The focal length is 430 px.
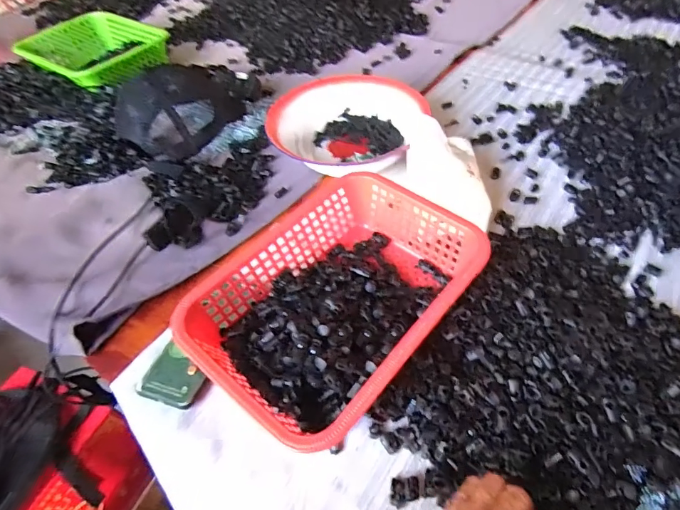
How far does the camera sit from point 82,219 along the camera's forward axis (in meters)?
0.700

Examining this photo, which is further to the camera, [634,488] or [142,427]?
[142,427]

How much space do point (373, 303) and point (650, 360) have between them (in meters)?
0.283

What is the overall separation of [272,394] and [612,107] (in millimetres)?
657

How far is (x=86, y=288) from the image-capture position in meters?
0.590

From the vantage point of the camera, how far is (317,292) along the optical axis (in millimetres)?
500

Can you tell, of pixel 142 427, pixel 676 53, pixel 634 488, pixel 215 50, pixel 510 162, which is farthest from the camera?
pixel 215 50

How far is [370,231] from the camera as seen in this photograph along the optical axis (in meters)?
0.585

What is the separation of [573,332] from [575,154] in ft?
1.130

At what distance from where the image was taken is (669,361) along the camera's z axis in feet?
1.238

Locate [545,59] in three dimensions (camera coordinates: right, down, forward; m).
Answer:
(0.425, -0.405, 0.826)

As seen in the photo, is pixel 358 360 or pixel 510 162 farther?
pixel 510 162

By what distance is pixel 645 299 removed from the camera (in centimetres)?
44.8

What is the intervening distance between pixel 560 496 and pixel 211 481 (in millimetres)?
319

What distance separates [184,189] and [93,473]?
0.458 meters

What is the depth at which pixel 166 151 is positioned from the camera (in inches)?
27.48

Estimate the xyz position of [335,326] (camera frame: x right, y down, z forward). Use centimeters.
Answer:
(-0.3, 7.2, 43.7)

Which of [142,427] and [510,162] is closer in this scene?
[142,427]

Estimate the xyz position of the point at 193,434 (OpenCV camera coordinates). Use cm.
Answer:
(-14.4, 17.9, 45.2)

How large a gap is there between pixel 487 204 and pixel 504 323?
0.176m

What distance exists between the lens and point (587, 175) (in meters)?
0.584

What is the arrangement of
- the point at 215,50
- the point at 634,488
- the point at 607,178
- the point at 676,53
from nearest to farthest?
the point at 634,488 → the point at 607,178 → the point at 676,53 → the point at 215,50

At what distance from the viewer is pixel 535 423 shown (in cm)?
37.1
